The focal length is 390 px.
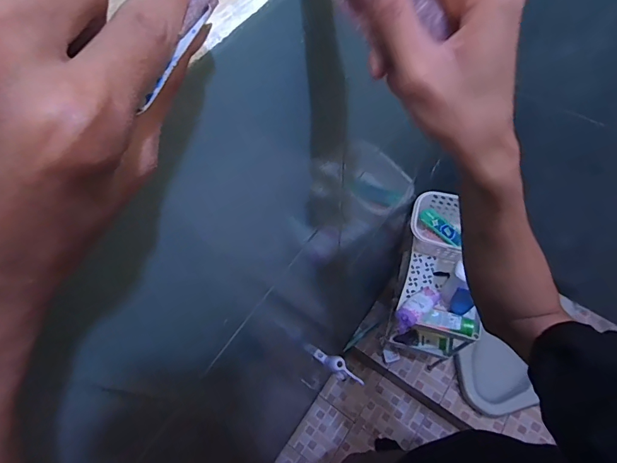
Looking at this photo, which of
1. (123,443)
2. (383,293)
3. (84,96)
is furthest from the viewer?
(383,293)

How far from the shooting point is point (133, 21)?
4.53 inches

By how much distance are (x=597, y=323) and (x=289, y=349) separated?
3.881 feet

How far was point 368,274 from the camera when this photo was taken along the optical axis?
1.483m

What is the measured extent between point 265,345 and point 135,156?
1.458 m

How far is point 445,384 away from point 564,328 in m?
1.177

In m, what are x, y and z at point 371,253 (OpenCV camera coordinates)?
(0.215, 0.077, 1.338)

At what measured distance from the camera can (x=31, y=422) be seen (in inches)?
7.70

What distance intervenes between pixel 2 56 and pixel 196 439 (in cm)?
139.4

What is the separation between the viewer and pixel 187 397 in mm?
1280

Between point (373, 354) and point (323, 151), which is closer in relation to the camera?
point (323, 151)

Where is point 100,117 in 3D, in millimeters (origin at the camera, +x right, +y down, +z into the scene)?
(-49, -27, 93)

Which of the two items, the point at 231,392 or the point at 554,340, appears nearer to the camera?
the point at 554,340

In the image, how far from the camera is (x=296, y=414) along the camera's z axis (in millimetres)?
1517

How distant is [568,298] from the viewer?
146.9 centimetres

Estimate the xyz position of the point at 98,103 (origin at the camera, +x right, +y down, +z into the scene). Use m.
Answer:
(-0.050, -0.030, 0.093)

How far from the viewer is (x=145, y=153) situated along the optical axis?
0.457 ft

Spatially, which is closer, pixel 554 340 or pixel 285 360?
pixel 554 340

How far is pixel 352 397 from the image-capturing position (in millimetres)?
1540

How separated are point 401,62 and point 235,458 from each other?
1.454 m

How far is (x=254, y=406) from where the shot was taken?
1.442 m

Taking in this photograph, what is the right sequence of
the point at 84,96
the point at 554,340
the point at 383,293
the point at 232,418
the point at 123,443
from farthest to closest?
1. the point at 383,293
2. the point at 232,418
3. the point at 123,443
4. the point at 554,340
5. the point at 84,96

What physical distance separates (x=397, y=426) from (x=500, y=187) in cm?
148.2
